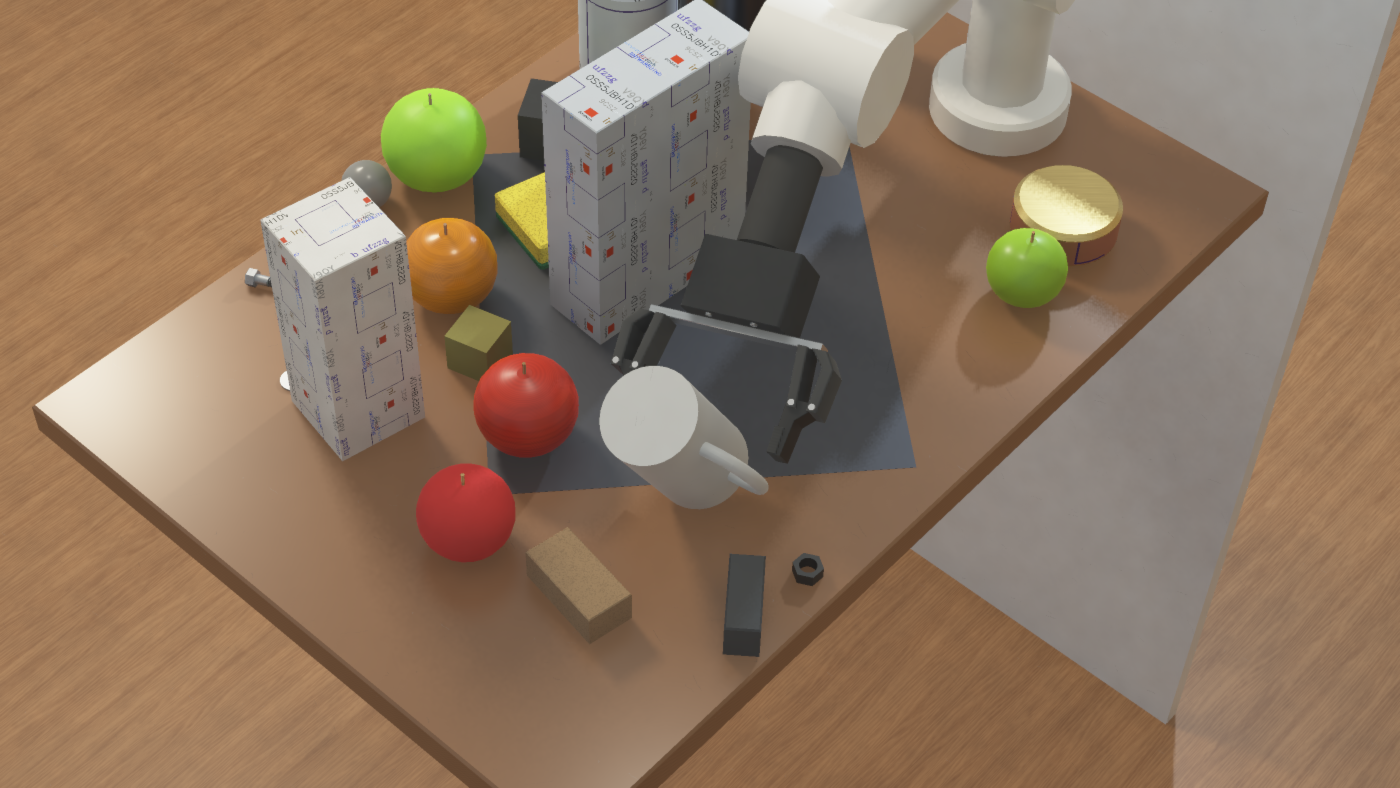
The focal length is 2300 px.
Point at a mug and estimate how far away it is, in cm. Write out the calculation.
Location: (676, 439)
Edge pixels: (648, 481), (717, 409)
Apparent size = √((717 - 648)² + (481 - 409)²) = 100 px
Actual size ≈ 6.7 cm
Distance = focal length · actual size / apparent size = 2300 · 6.7 / 100 = 154.1 cm
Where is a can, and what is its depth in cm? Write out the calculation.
Location: (1070, 210)
Edge pixels: (1021, 181), (1116, 240)
Apparent size = √((1116 - 1021)² + (240 - 181)²) = 112 px
Actual size ≈ 8.8 cm
Distance = focal length · actual size / apparent size = 2300 · 8.8 / 112 = 180.7 cm
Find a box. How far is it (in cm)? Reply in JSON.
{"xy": [644, 166], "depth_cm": 163.1}
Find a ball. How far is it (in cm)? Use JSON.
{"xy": [371, 180], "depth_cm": 178.8}
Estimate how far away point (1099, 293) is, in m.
1.77
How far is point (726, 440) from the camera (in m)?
1.56
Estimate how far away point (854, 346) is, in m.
1.73
